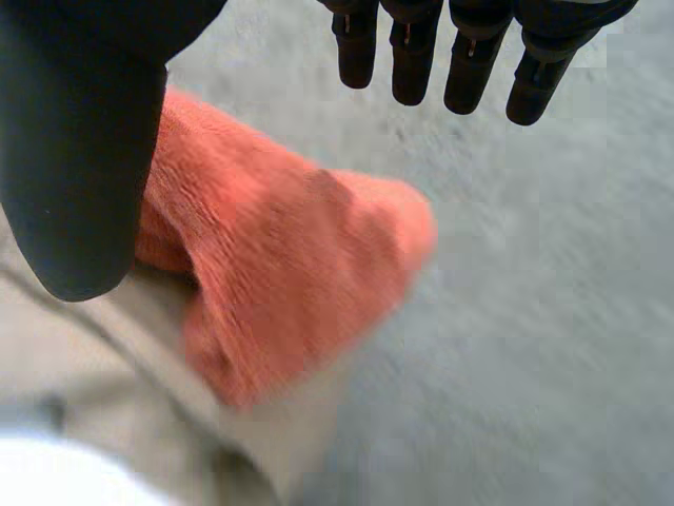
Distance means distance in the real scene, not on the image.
1. Estimate the distance that separates point (403, 490) and point (638, 36). Reply in plain English.
70.3 cm
2. Is point (459, 490) further away from the camera than point (540, 196)? True or false?
true
3. depth of point (538, 290)
Reply in plain English.
Roughly 56.8 cm.
4. Quick sanity check: point (350, 393) more than 25 cm out from the camera? True or false?
true
